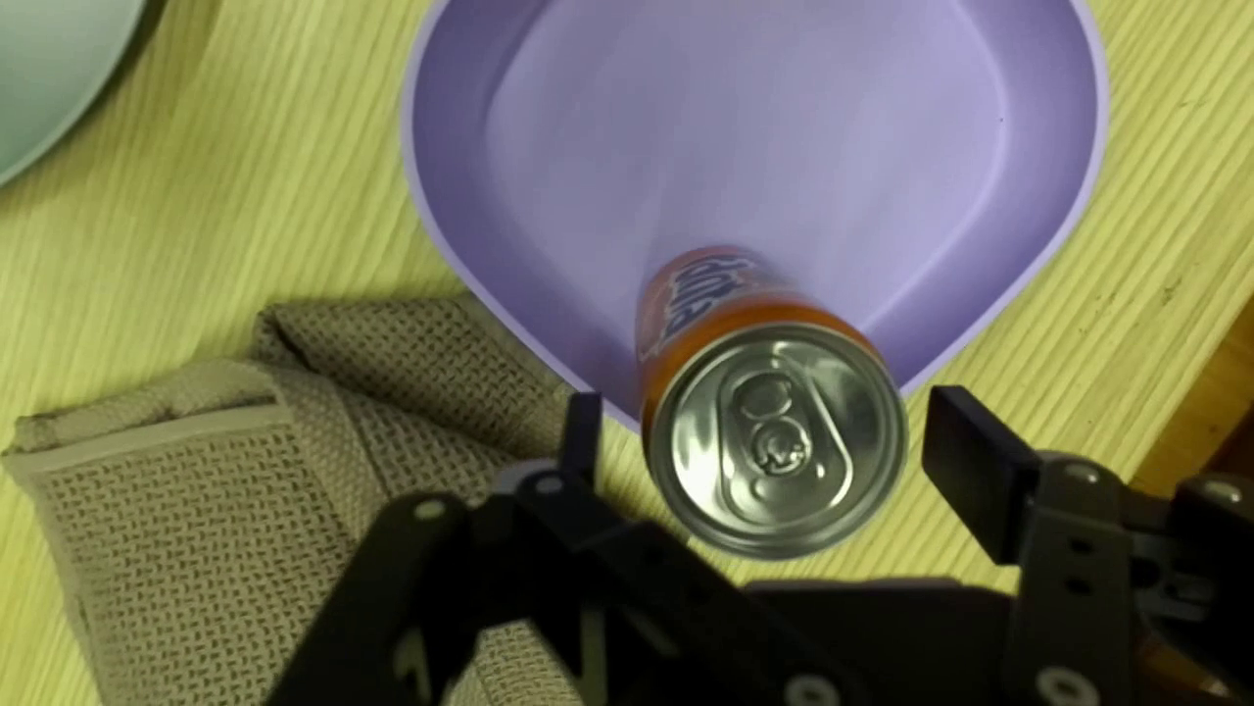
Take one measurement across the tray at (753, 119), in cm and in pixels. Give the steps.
Physical span ≈ 20.1 cm
Opposite edges: (421, 214), (1080, 214)
Span in the image = 1080 - 421 = 659 px
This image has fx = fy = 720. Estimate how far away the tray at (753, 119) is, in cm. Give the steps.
Distance from the camera = focal length · physical span / span in the image = 720 · 20.1 / 659 = 22.0 cm
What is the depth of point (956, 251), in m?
0.251
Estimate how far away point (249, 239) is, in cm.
24.3
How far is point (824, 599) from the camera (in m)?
0.096
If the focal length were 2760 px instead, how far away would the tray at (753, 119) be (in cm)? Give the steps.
Distance from the camera = focal length · physical span / span in the image = 2760 · 20.1 / 659 = 84.2 cm
